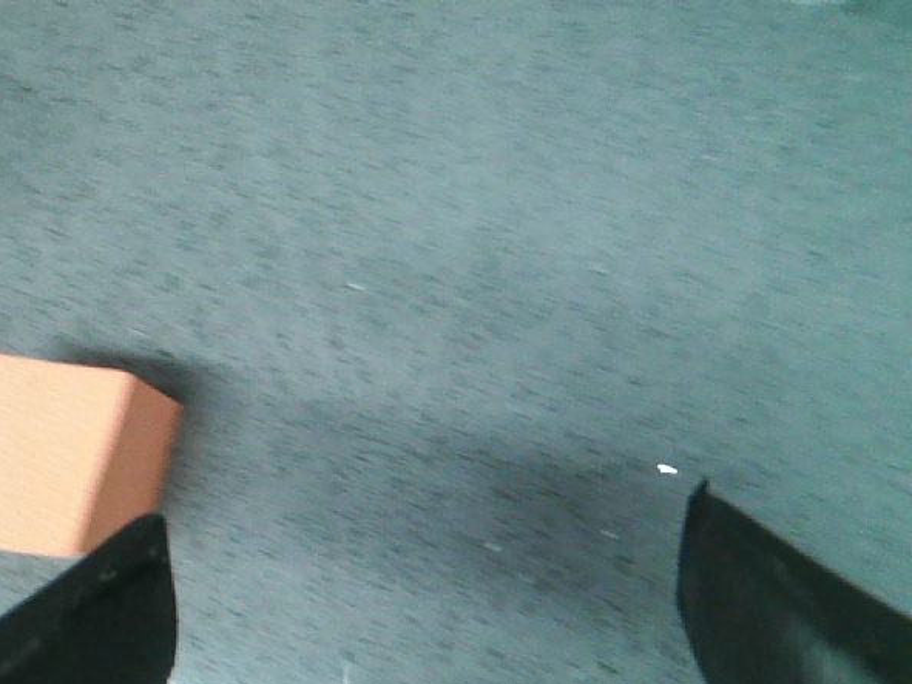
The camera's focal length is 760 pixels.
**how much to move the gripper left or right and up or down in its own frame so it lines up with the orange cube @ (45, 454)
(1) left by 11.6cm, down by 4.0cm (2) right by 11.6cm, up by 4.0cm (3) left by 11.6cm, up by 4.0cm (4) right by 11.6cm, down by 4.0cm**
1

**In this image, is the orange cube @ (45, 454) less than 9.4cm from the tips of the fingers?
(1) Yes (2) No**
2

